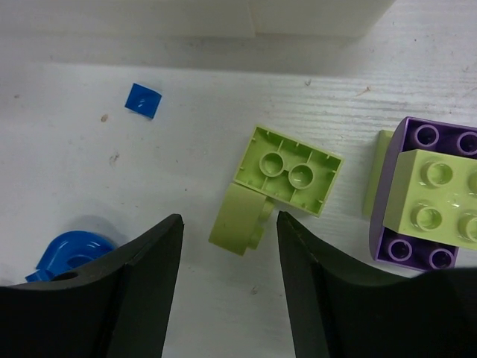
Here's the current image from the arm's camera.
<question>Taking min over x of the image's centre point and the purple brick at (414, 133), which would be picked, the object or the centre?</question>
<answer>the centre</answer>
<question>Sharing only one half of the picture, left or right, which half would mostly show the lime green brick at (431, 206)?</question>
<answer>right</answer>
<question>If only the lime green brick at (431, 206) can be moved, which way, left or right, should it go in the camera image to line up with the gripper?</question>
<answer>left</answer>
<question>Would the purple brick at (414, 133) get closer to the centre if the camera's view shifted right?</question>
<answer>yes</answer>
